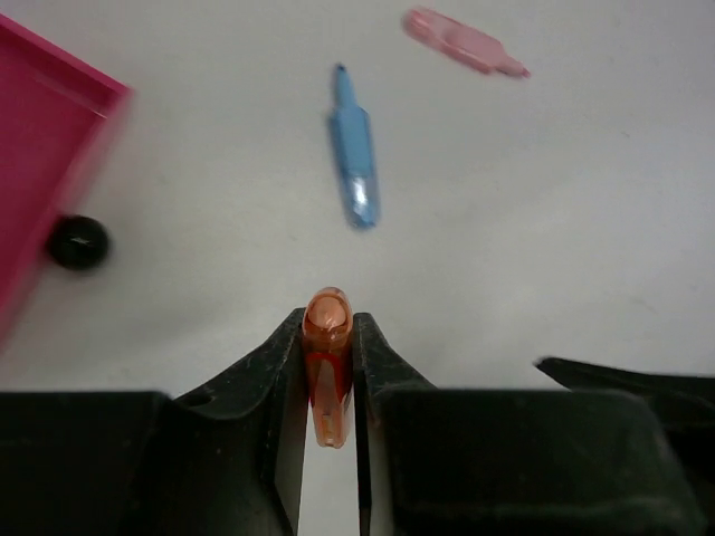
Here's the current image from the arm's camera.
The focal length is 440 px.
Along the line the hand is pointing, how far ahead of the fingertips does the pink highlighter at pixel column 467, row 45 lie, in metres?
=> The pink highlighter at pixel column 467, row 45 is 0.284 m ahead.
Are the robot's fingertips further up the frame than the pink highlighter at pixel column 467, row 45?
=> No.
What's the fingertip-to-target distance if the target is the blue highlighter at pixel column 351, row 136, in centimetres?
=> 18.8 cm, roughly.
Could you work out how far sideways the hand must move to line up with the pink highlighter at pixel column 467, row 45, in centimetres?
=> Just about 9.9 cm right.
